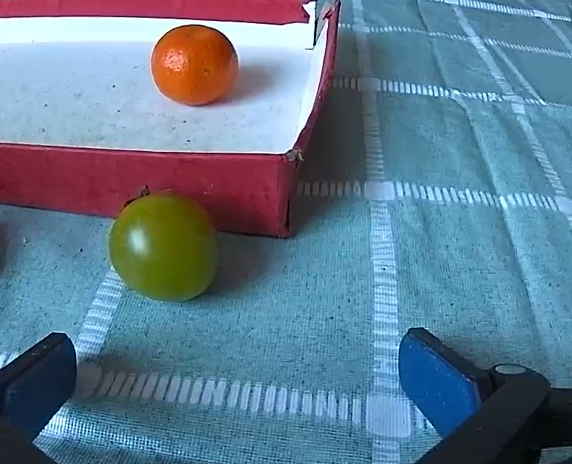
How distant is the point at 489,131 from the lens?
0.277 m

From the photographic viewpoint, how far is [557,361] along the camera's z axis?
0.537 feet

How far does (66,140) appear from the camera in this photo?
25.5cm

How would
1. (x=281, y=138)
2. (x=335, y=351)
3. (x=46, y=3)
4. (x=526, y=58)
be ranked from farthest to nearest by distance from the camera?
(x=526, y=58) → (x=46, y=3) → (x=281, y=138) → (x=335, y=351)

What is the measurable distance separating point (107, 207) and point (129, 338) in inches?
2.37

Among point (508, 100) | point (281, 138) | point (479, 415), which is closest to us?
point (479, 415)

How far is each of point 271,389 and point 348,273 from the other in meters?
0.056

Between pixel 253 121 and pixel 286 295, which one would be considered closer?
pixel 286 295

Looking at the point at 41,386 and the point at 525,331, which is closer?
the point at 41,386

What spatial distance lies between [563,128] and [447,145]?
8.7cm

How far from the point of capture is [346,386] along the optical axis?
0.509 ft

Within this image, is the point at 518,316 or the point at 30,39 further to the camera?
the point at 30,39

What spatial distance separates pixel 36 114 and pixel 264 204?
6.14 inches

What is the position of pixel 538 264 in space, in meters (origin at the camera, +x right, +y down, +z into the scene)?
(0.098, 0.013, 0.200)

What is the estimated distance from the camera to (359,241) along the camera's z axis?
0.679 feet

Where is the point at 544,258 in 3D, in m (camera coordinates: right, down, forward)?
(0.102, 0.011, 0.203)

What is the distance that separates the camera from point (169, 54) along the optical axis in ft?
0.868

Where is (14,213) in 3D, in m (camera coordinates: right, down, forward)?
(-0.111, -0.007, 0.210)

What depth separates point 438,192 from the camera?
233mm

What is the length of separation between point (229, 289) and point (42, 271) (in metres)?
0.068

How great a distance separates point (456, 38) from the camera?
15.34 inches

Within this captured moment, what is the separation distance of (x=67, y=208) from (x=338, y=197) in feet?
0.358

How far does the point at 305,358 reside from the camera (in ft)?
0.532
